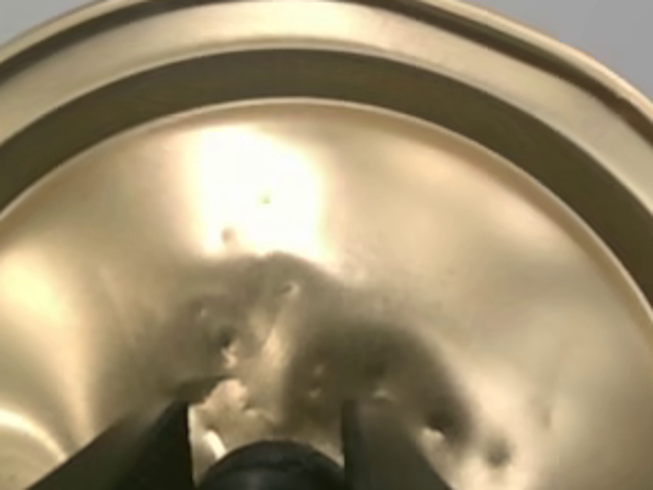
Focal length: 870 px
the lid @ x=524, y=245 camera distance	14.0 cm
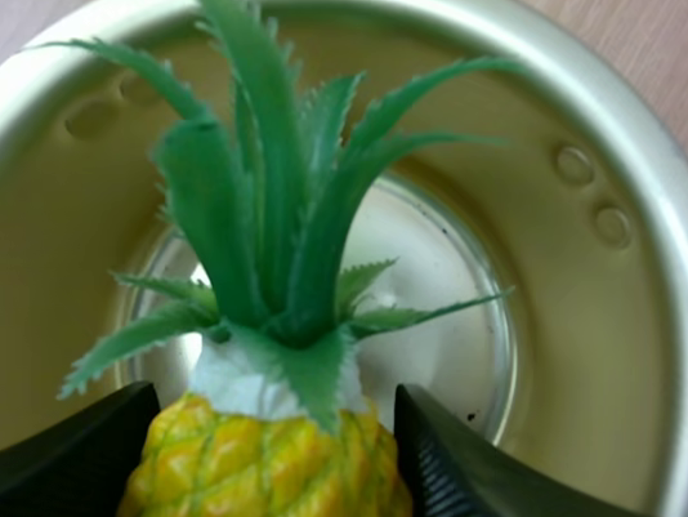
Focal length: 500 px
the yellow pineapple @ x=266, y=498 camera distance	7.6 cm
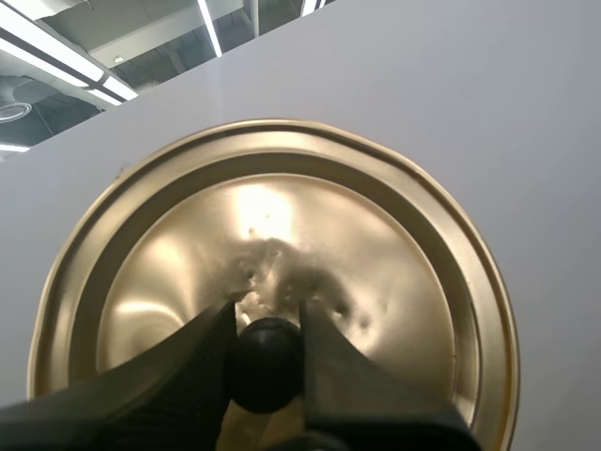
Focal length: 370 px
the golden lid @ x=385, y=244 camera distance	14.2 cm
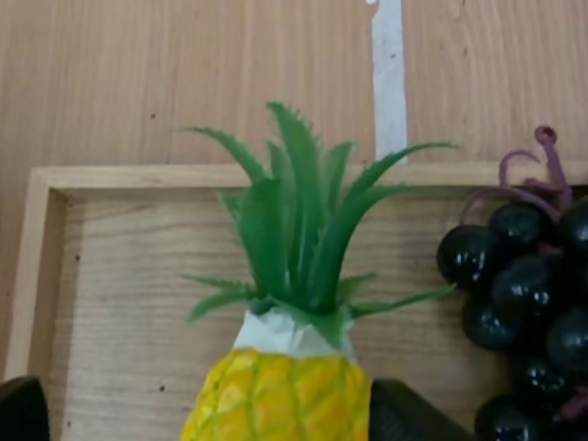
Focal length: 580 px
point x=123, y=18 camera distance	24.9 cm
